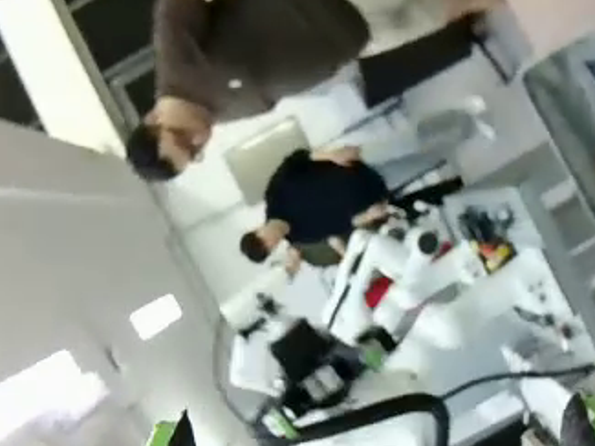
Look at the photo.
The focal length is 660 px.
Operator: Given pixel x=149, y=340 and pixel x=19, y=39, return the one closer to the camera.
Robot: pixel x=149, y=340
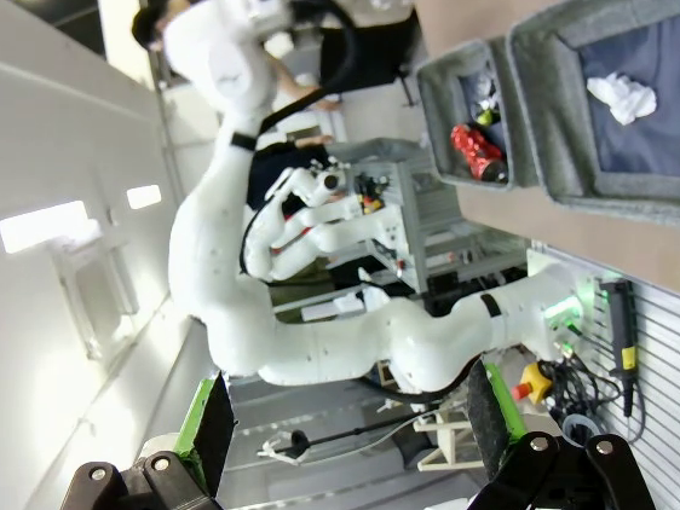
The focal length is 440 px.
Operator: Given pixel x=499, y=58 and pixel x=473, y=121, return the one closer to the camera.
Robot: pixel x=499, y=58
